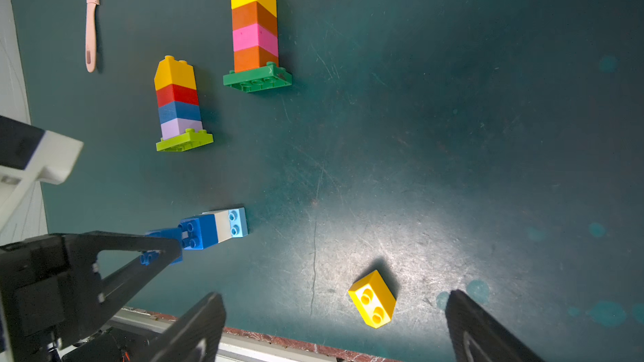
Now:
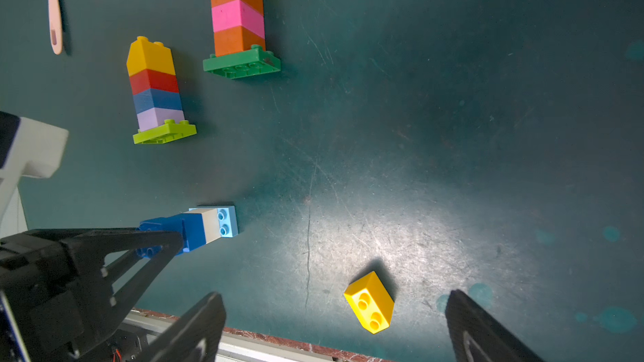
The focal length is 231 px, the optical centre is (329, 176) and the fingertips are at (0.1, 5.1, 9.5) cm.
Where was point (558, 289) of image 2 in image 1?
[550, 284]
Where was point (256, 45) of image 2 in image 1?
[271, 62]
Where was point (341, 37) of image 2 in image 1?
[346, 54]
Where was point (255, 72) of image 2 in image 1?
[268, 86]
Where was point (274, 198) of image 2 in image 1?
[283, 201]
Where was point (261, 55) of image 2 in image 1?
[275, 70]
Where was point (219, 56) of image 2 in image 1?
[238, 72]
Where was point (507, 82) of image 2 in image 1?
[495, 93]
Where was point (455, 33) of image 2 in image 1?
[447, 50]
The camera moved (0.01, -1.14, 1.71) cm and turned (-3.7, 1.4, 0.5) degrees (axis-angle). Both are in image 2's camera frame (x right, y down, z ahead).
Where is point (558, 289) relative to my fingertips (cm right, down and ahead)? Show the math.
In image 1: (550, 284)
Lens distortion: small
Corrected for the turn = (550, 284) rotated by (3.7, -1.4, -0.5) degrees = (535, 262)
Disparity in y = 262 - 289 = -27 px
Pixels from centre = 262 - 176 = 86 px
Depth = (focal length * move down - pixels from centre * move ahead) / disparity = (231 * (-1.14) - 86 * 1.71) / (-27) = (-263.34 - 147.06) / (-27) = -410.4 / (-27) = 15.2 cm
Right of the camera ≈ 15.1 cm
Down from the camera ≈ 7.0 cm
From the fingertips = (right, down, depth) - fingertips = (15.1, 7.0, 15.2) - (0.1, 5.1, 9.5) = (15.0, 1.9, 5.7) cm
If I closed now, would that point be between the fingertips? no
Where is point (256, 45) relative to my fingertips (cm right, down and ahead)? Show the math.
In image 1: (271, 62)
Lens distortion: small
Corrected for the turn = (271, 62) rotated by (3.7, -1.4, -0.5) degrees = (262, 43)
Disparity in x = 262 - 256 = 6 px, too small to triangulate
Depth by eye ≈ 19.5 cm
Right of the camera ≈ -6.2 cm
Down from the camera ≈ -10.4 cm
From the fingertips = (right, down, depth) - fingertips = (-6.2, -10.4, 19.5) - (0.1, 5.1, 9.5) = (-6.3, -15.5, 10.0) cm
If I closed now, would that point be between the fingertips? no
